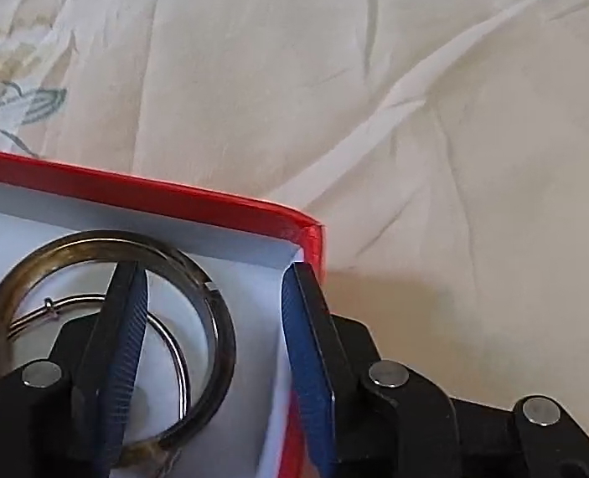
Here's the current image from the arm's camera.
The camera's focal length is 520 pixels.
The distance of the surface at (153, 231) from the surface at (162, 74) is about 0.073m.
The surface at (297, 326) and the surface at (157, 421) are 0.068m apart.
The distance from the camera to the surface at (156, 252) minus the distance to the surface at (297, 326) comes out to 0.050m.
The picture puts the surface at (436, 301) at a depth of 0.167m.
